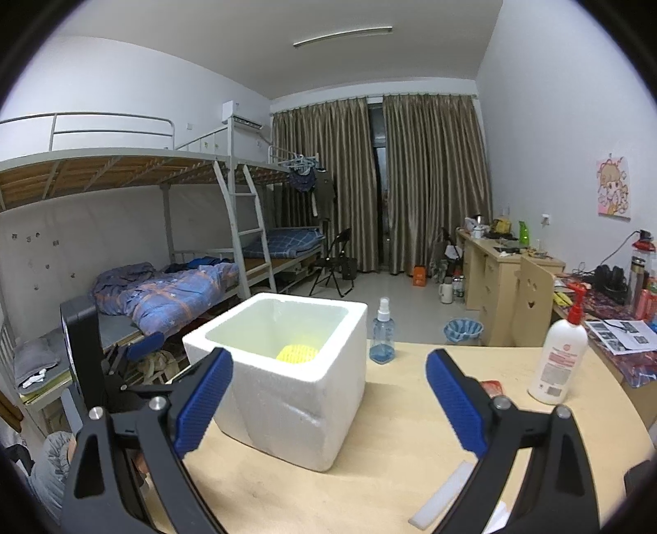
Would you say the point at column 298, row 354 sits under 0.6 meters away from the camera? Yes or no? yes
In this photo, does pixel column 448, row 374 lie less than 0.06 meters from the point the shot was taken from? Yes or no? no
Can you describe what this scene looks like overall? It looks like a dorm room, with metal-framed bunk beds on the left, long curtains at the back and desks along the right wall. In front, a light wooden table holds a white foam box, a clear spray bottle and a white bottle with a red pump. Two black gripper fingers with blue pads reach in from the bottom of the view.
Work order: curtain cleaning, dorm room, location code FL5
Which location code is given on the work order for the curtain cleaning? The location code on the work order is FL5.
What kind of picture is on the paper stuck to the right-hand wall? A cartoon-style character
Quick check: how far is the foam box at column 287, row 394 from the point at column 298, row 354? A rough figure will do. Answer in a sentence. I get 0.14 meters.
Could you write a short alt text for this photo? A robot gripper with blue pads faces a white foam box on a table in a room with bunk beds.
